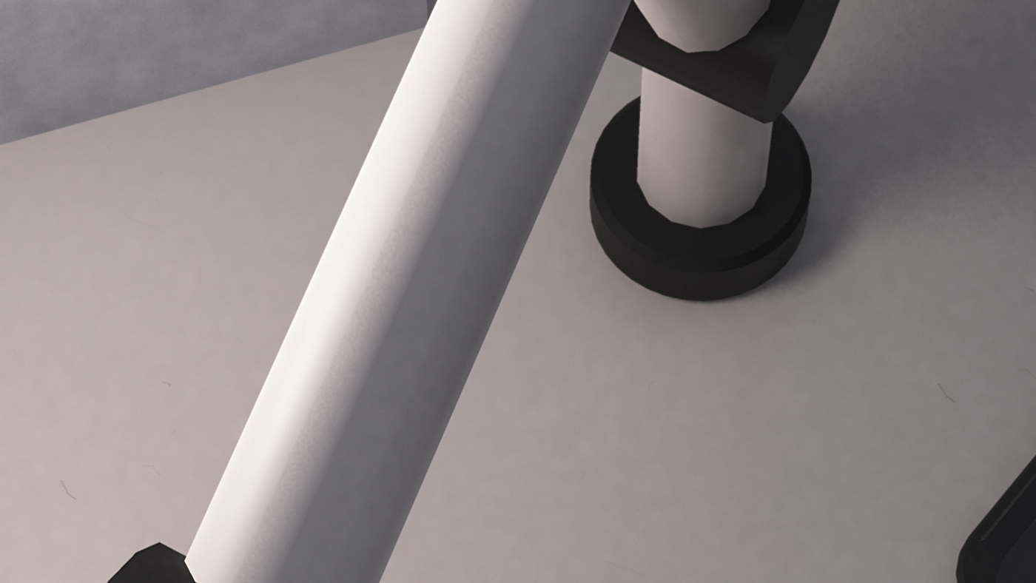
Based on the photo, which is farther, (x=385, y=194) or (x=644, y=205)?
(x=644, y=205)

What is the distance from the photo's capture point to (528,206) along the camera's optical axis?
1018mm

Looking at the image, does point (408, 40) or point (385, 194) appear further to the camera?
point (408, 40)

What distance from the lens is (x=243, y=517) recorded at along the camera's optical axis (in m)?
0.97

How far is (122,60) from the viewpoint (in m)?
1.47

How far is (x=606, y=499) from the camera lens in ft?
4.63

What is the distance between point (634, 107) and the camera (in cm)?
146.4

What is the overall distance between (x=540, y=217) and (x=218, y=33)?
0.561ft

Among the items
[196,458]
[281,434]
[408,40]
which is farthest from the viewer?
[408,40]

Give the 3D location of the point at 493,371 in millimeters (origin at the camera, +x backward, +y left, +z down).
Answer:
(-1441, 11, 36)

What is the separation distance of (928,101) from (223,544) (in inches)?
24.61

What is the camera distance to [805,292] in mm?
1458

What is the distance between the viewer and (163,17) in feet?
4.76

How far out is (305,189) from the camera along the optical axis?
148.6 centimetres

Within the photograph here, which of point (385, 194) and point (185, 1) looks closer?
point (385, 194)

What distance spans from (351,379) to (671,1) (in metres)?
0.29

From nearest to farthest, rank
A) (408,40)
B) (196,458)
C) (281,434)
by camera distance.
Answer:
(281,434)
(196,458)
(408,40)

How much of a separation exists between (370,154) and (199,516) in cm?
42.3

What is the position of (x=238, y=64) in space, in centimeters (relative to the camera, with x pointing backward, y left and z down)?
(-150.3, 13.1, -10.6)

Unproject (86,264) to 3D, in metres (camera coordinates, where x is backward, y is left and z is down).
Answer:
(-1.468, 0.198, -0.012)

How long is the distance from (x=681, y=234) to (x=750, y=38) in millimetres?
171

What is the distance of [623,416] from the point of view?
1.43 meters

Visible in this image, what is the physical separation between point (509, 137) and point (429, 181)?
30 millimetres
